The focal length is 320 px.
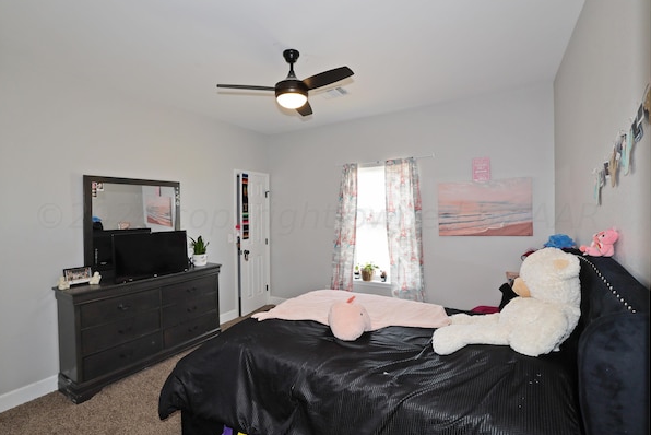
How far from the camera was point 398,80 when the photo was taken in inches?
124

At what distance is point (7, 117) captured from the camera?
2442mm

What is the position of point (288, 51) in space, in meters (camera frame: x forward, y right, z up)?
(2.43, -0.28, 1.27)

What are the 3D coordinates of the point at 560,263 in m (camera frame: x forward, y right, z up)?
(1.54, 1.12, -0.22)

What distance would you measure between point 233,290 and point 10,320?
2.36m

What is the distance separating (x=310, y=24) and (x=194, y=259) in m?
2.81

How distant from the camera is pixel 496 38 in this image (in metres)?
2.44

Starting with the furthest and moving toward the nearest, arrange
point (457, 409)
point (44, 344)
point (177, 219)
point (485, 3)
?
1. point (177, 219)
2. point (44, 344)
3. point (485, 3)
4. point (457, 409)

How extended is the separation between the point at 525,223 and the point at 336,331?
8.37 ft

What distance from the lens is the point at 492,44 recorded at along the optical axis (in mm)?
2515

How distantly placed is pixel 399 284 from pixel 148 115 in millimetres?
3534

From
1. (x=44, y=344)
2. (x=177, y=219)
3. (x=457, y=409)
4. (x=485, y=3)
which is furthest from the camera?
(x=177, y=219)

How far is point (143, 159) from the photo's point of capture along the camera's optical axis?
11.2 feet

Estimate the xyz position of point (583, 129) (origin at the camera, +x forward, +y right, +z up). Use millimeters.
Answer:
(2177, 1726, 588)

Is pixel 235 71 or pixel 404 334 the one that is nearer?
pixel 404 334

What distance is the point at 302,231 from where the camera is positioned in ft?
15.9

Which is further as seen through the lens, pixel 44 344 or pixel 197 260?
pixel 197 260

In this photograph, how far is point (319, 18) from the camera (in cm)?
211

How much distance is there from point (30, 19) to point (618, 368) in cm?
344

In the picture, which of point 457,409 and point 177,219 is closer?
point 457,409

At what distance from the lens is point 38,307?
8.59 ft

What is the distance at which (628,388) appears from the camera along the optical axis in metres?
0.96

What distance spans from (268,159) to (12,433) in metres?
4.07
